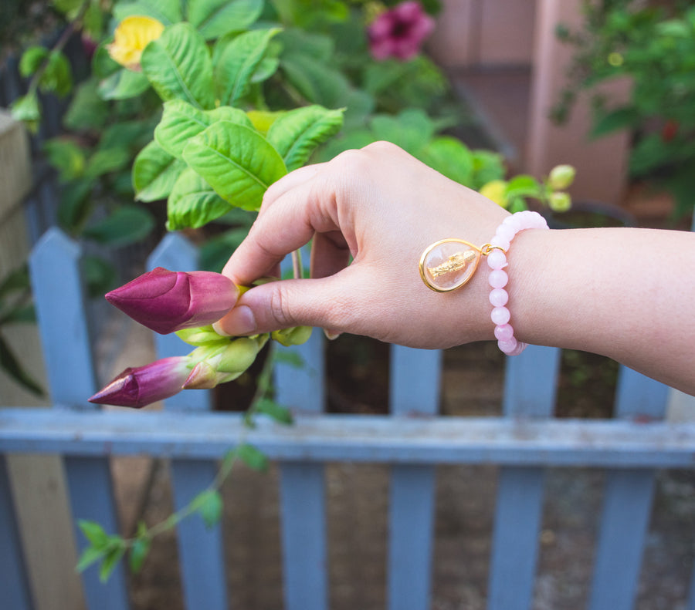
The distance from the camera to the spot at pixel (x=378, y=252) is 0.490 m.
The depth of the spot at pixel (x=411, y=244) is 0.486 m.
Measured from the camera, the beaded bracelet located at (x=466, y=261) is 0.472 m away.
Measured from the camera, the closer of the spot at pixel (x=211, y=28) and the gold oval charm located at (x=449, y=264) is the gold oval charm located at (x=449, y=264).
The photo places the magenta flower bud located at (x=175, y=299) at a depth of 0.430 m.
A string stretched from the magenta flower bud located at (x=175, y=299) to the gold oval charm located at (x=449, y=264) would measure 0.125 m.
